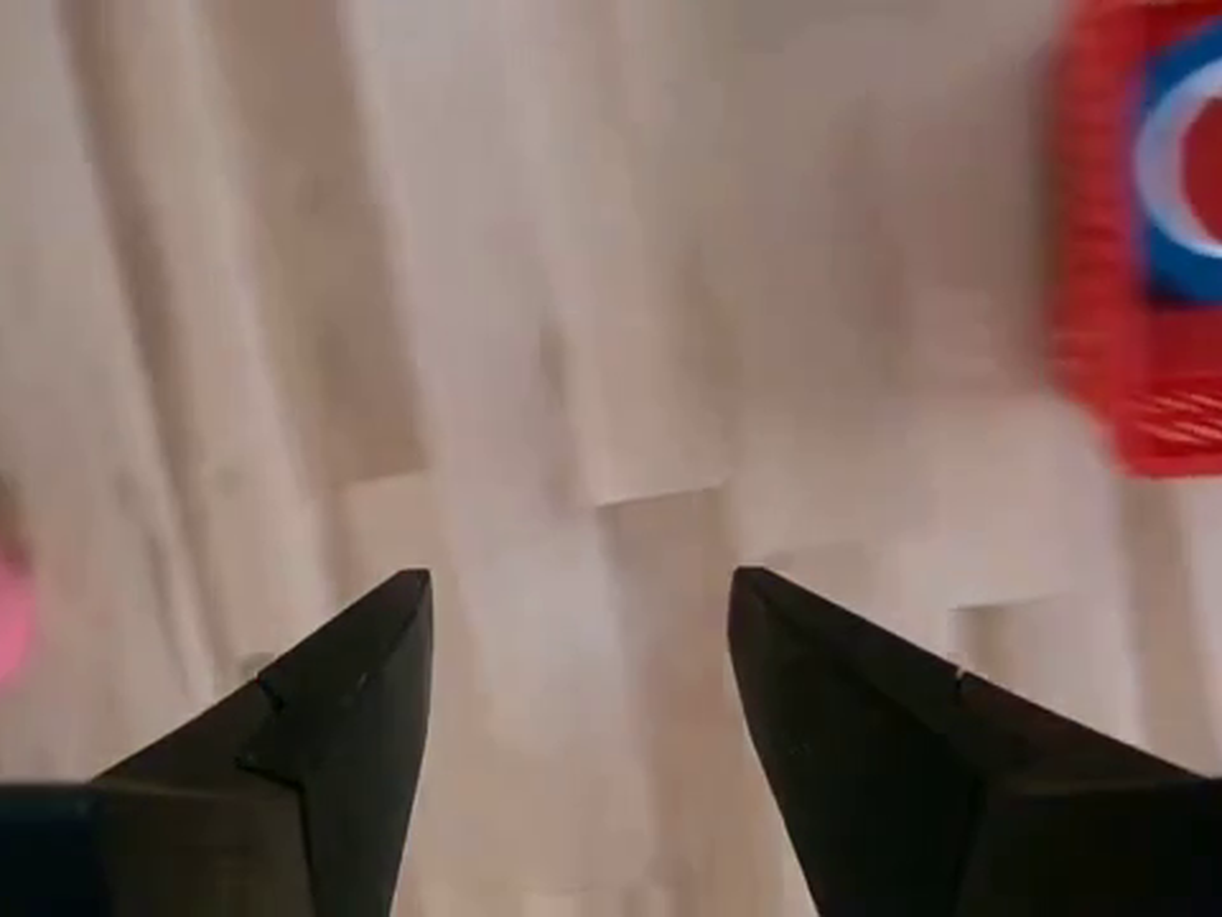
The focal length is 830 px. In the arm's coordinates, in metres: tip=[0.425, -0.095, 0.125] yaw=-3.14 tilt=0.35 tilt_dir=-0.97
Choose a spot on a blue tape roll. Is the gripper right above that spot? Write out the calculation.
Blue tape roll: pixel (1220, 149)
Where the gripper would land: (636, 496)
Error right in the image ≈ 0.130 m
Error up in the image ≈ 0.084 m
Image right, in the arm's axes = (cos(yaw), sin(yaw)) = (cos(-3.14), sin(-3.14)) = (-1.000, -0.002)
Image up, in the arm's axes = (-sin(yaw), cos(yaw)) = (0.002, -1.000)
Move = error right * image right + error up * image up = 0.130 * (-1.000, -0.002) + 0.084 * (0.002, -1.000) = (-0.130, -0.084) m
Target = tip + move = (0.425, -0.095) + (-0.130, -0.084) = (0.295, -0.179) m
Distance to move = sqrt((-0.130)^2 + (-0.084)^2) = 0.155 m
Lined up (within 0.02 m)? 0.155 >= 0.02, so no
